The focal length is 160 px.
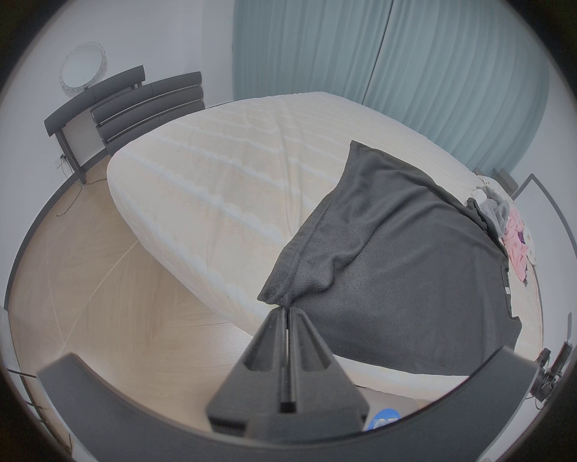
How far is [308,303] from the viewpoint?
0.401 ft

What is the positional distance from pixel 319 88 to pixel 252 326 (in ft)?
6.153

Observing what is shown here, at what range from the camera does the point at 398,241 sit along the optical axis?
0.169 m

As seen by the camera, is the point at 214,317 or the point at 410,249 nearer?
the point at 410,249

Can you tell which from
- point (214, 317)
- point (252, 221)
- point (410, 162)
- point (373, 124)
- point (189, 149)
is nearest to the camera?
point (252, 221)

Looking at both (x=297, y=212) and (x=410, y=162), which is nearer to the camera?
(x=297, y=212)

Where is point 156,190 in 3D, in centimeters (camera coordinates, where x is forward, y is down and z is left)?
(18.7, -6.0, 19.7)

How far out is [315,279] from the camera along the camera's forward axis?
12.6 centimetres

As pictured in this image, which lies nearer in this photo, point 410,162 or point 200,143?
point 200,143

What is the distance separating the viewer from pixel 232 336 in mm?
429

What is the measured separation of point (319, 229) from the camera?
0.546 ft

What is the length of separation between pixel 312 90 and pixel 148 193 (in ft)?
5.907

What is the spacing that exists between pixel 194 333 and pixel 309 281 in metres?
0.525

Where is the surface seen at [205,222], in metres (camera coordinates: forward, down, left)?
(0.168, -0.010, 0.095)

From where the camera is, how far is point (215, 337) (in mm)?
417

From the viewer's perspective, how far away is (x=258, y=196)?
198mm

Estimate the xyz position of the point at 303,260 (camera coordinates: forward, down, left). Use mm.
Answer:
(138, 27, -14)

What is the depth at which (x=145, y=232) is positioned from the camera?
7.02 inches

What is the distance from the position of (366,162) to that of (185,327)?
68.8 centimetres

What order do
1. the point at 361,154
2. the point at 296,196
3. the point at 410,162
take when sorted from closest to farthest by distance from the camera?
the point at 296,196 → the point at 361,154 → the point at 410,162

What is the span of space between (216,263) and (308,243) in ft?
0.313

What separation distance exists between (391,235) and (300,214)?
0.117 m

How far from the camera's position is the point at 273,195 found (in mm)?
202
